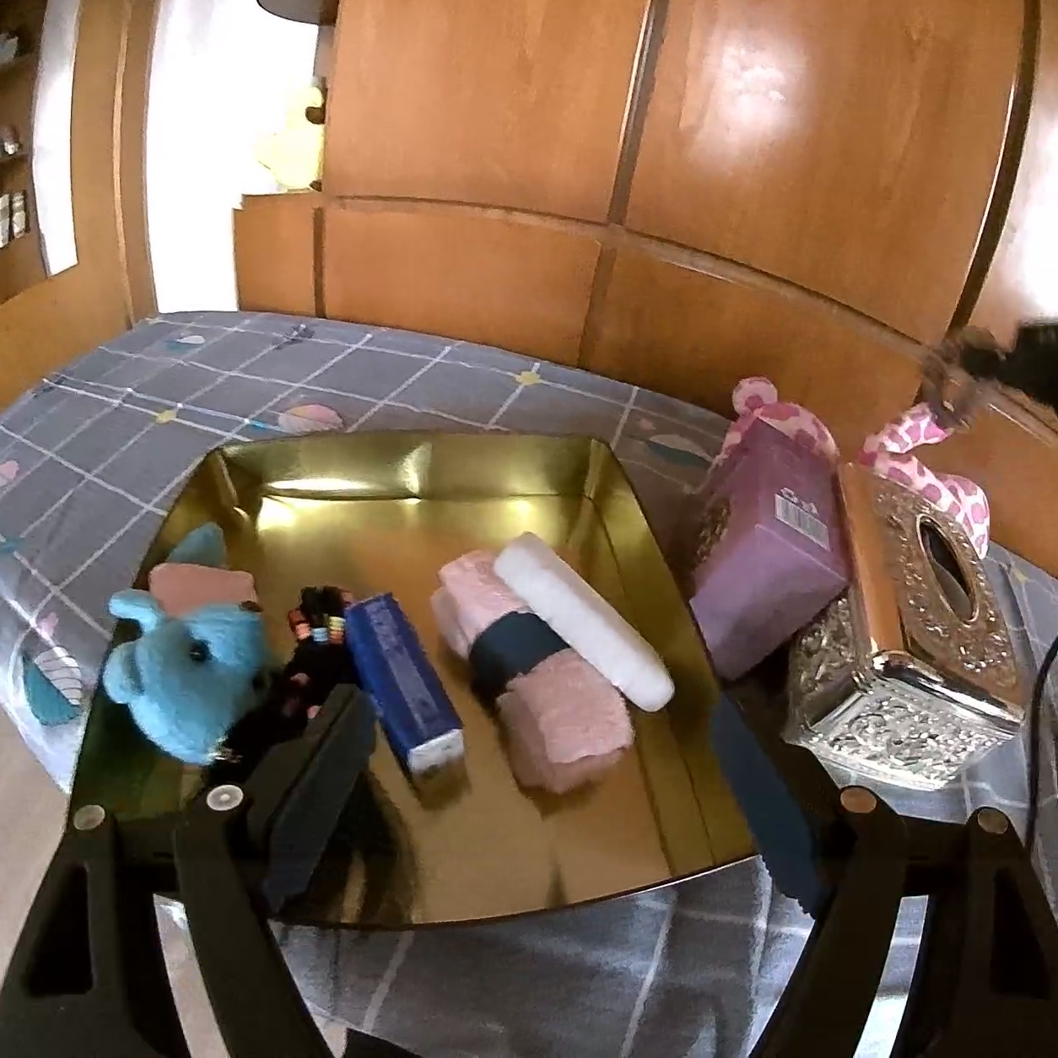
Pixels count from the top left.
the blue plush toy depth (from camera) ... 6 inches
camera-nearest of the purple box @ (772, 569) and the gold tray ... the purple box
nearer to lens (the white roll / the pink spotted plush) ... the white roll
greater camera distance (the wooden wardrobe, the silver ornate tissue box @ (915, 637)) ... the wooden wardrobe
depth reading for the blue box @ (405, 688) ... 7 inches
